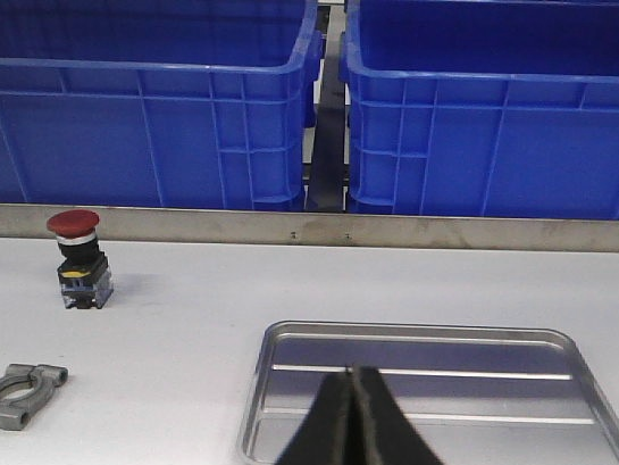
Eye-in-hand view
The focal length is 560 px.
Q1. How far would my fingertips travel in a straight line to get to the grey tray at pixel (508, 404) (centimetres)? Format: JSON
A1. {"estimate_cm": 29.3}

